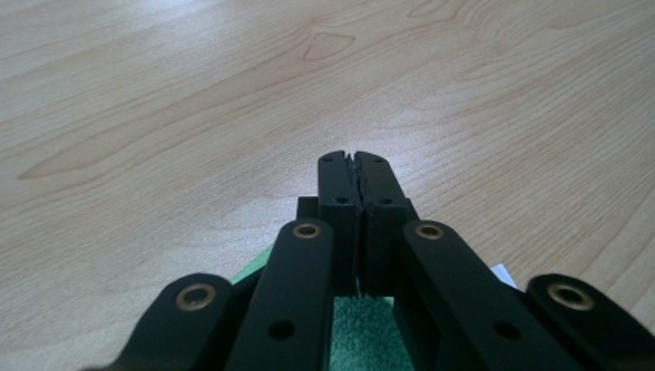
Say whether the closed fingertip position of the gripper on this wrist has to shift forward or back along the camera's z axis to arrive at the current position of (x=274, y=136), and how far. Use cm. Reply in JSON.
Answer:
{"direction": "forward", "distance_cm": 3.8}

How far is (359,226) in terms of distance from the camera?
0.089 meters

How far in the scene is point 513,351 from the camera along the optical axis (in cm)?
4.7

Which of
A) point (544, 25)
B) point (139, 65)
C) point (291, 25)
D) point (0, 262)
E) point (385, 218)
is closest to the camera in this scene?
point (385, 218)

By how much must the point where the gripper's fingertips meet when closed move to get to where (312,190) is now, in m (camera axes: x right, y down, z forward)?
(-0.011, 0.007, 0.031)

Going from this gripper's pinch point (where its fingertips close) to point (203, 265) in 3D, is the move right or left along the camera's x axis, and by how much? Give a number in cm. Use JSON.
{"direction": "left", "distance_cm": 5.0}

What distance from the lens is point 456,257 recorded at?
6.8 centimetres

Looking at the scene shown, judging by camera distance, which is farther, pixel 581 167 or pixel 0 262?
pixel 581 167

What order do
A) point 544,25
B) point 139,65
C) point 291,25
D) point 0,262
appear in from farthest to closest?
1. point 544,25
2. point 291,25
3. point 139,65
4. point 0,262

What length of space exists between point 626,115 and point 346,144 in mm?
159

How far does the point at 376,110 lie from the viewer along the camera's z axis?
15.9cm

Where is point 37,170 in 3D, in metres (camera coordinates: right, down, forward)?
(-0.110, -0.006, 0.126)

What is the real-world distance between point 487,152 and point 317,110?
0.272 ft

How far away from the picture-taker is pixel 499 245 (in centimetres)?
14.1

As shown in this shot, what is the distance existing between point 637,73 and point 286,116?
0.686 ft

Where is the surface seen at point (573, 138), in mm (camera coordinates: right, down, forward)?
(126, -24, 170)

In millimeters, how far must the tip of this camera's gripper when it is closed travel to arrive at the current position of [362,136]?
49

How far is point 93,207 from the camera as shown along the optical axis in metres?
0.124

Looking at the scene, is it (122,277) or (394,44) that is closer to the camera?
(122,277)

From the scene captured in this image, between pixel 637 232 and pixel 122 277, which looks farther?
pixel 637 232

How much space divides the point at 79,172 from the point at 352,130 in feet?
0.367

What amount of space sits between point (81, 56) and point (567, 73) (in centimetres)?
24.9

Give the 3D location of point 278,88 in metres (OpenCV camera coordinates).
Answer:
(-0.023, -0.045, 0.156)

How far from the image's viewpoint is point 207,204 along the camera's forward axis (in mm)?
130

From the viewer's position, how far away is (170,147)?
0.138 meters

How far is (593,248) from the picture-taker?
0.147 metres
